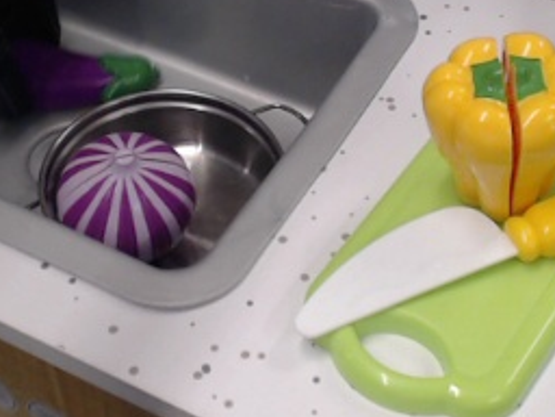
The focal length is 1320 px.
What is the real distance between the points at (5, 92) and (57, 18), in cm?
6.2
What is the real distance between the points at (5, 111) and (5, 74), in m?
0.031
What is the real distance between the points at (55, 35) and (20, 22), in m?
0.017
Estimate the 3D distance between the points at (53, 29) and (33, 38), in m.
0.012
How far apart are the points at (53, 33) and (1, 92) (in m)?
0.049
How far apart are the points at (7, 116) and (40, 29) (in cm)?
4.9
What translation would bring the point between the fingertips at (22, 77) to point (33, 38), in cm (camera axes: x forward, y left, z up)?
1.1, -0.3, 1.8
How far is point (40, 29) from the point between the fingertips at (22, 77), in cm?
2.4
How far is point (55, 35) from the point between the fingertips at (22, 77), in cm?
2.5
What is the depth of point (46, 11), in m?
0.597
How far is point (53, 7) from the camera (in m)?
0.600
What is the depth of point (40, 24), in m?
0.603
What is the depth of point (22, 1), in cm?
59.9
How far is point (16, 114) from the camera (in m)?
0.570
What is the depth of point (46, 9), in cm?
59.6
